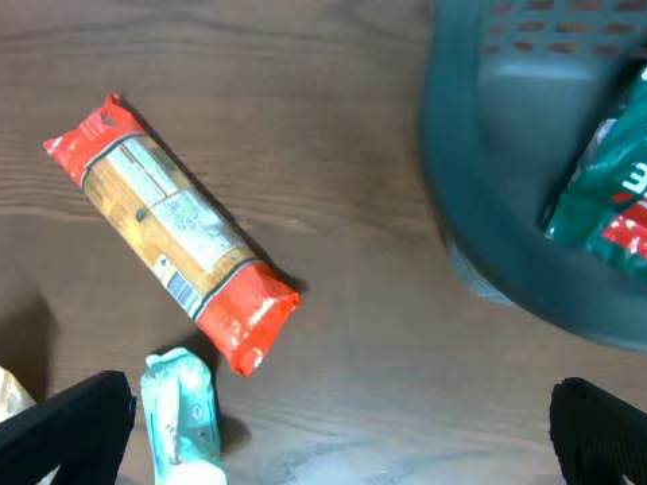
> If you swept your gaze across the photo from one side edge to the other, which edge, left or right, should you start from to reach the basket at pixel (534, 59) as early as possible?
right
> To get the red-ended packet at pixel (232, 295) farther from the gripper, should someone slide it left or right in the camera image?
left
